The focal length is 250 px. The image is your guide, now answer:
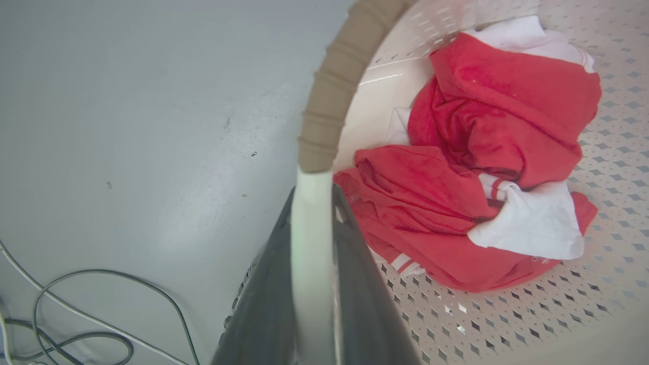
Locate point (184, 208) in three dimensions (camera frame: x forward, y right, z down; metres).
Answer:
(0.466, -0.264, 0.061)

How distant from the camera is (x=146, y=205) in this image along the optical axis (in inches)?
17.73

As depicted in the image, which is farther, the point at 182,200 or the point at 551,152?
the point at 182,200

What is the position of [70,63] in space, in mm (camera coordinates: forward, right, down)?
(406, -444, -199)

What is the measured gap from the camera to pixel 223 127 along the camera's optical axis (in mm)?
453

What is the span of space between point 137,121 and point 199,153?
12.3 cm

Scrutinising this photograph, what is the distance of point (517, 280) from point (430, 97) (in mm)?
185

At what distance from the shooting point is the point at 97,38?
15.84 inches

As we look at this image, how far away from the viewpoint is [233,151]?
0.460 metres

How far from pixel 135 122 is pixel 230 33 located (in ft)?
0.775

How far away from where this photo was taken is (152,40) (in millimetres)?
412

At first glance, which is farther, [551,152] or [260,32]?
[260,32]

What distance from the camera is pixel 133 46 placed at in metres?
0.411

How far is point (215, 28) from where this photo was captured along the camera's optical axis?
0.417 m

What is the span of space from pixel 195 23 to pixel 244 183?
0.291 metres

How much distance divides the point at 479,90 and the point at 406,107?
66mm

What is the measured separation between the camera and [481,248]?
7.80 inches

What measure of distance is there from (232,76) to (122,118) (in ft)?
0.708

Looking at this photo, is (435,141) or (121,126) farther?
(121,126)

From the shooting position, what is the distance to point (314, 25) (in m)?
0.432

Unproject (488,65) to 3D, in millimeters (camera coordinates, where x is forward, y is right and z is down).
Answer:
(186, 127, -86)
